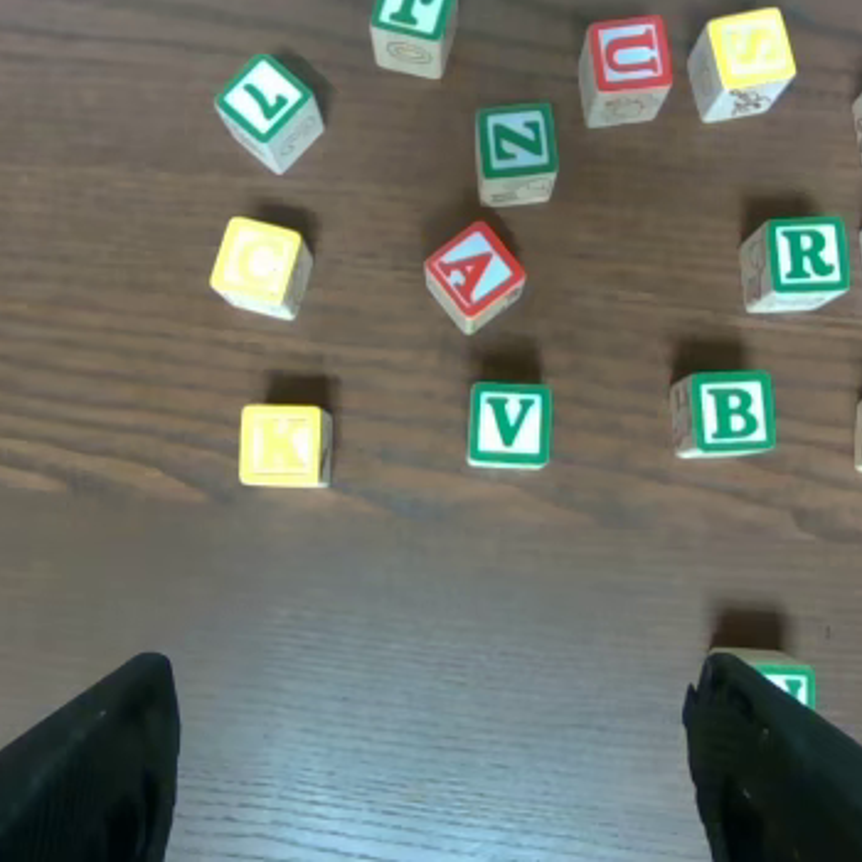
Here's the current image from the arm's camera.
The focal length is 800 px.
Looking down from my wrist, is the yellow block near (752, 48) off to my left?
no
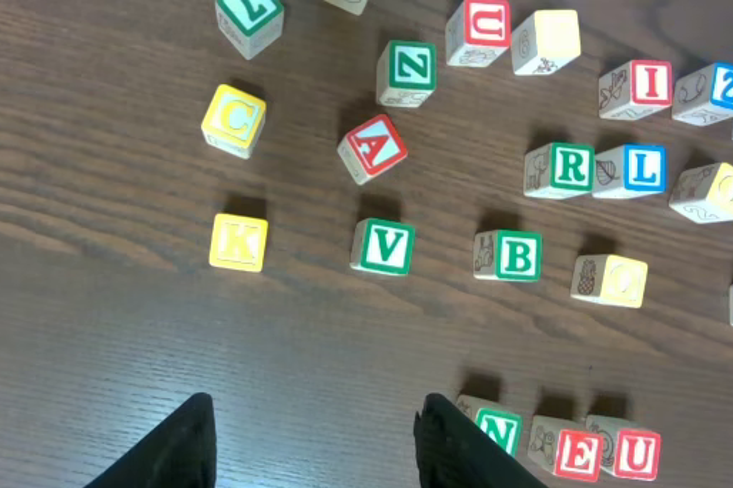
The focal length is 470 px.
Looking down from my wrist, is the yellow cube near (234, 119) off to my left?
yes
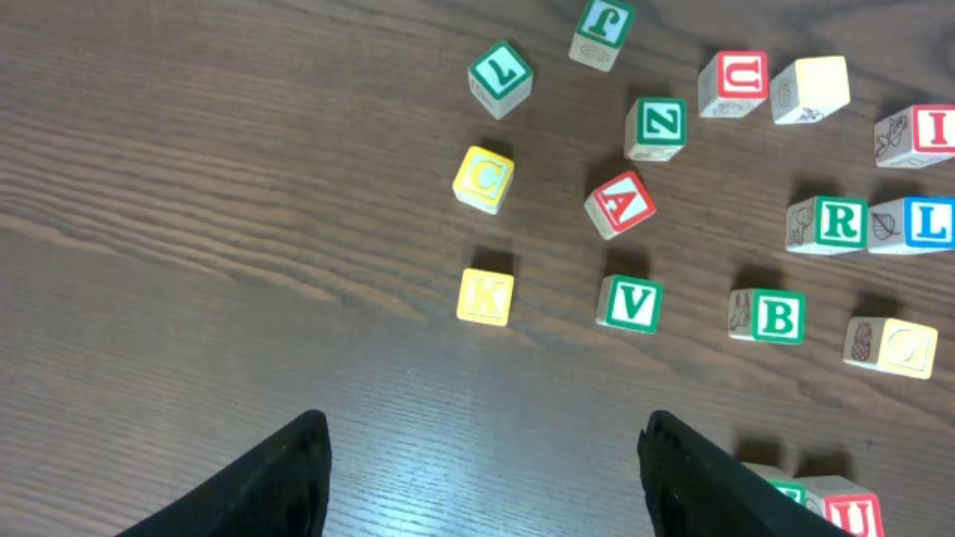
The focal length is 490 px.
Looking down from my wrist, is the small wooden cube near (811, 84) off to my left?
no
